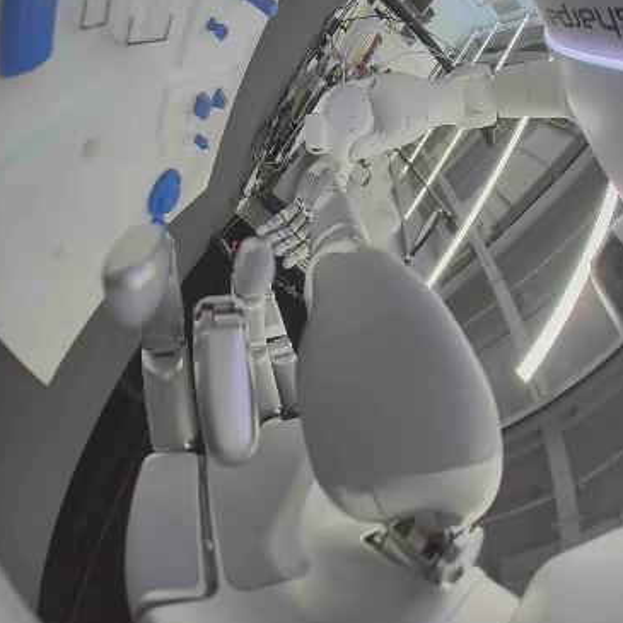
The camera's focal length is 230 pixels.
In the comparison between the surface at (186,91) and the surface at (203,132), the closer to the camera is the surface at (186,91).
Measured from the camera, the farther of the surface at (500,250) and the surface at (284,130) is the surface at (500,250).
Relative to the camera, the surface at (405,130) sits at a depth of 32.5 centimeters.
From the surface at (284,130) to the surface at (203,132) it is 48.6 centimeters.
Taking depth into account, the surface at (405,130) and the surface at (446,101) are 12.0 centimeters apart.
